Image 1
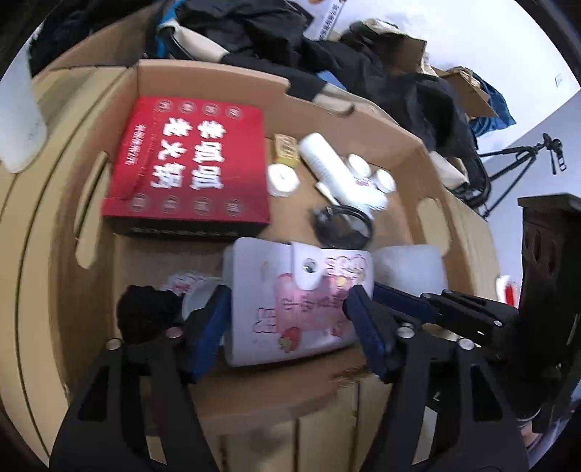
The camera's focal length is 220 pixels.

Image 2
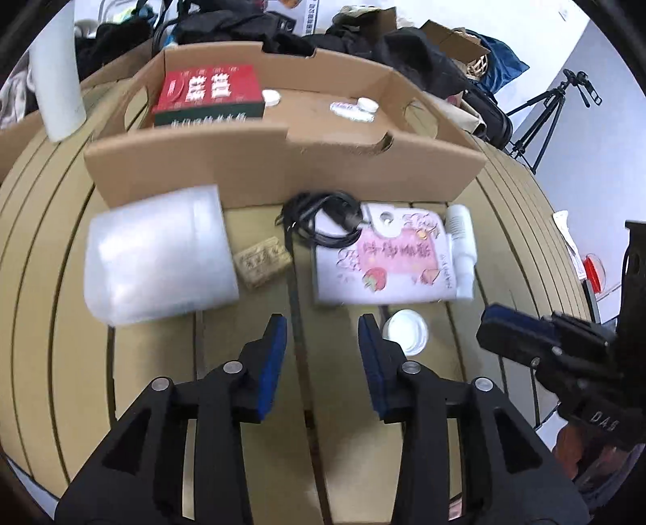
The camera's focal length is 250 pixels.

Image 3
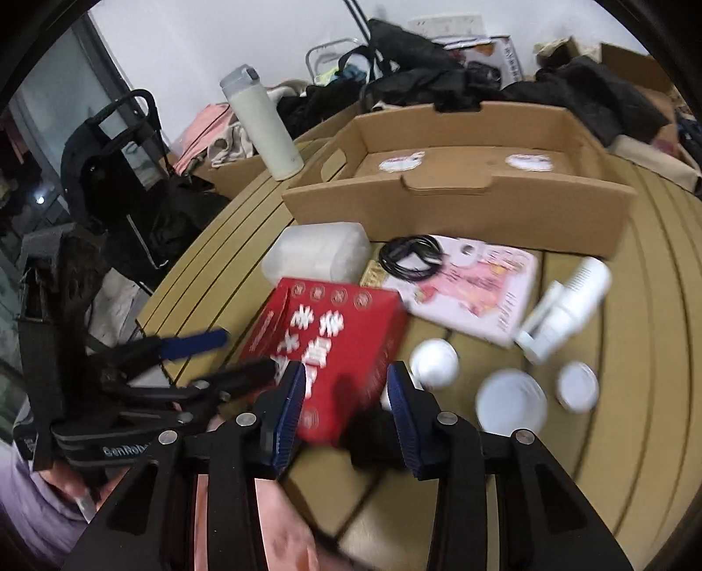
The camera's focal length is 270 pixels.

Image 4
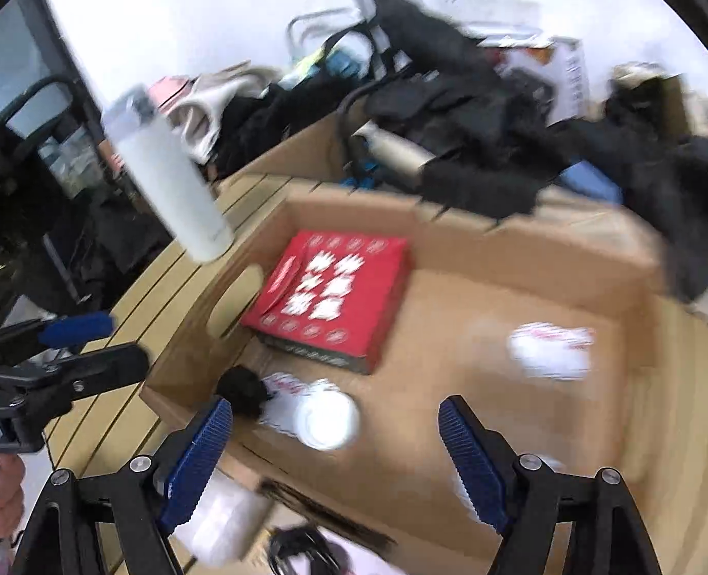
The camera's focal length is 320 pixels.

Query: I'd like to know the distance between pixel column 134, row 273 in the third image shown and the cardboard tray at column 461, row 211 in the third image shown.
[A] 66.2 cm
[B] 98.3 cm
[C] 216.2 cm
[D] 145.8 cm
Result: B
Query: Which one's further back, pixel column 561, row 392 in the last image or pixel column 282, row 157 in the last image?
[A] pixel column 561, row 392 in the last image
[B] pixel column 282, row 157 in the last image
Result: B
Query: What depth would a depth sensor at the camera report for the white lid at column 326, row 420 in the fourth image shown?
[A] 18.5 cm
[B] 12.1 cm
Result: A
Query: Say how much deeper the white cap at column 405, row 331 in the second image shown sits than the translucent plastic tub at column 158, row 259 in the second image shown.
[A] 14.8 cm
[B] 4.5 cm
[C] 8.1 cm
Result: B
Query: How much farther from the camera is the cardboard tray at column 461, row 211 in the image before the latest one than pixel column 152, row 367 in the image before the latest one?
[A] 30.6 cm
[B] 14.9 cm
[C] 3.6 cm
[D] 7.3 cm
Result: C
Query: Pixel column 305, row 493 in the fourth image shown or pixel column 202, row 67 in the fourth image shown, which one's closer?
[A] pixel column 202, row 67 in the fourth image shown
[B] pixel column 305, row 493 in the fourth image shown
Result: B
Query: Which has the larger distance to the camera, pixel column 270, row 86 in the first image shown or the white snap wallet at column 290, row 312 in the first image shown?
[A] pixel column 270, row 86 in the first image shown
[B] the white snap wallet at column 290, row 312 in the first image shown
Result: A
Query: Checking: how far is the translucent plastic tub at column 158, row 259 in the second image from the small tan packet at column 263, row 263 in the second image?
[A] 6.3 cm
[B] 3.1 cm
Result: A
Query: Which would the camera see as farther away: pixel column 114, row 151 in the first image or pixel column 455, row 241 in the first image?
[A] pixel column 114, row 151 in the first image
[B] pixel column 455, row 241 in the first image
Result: B
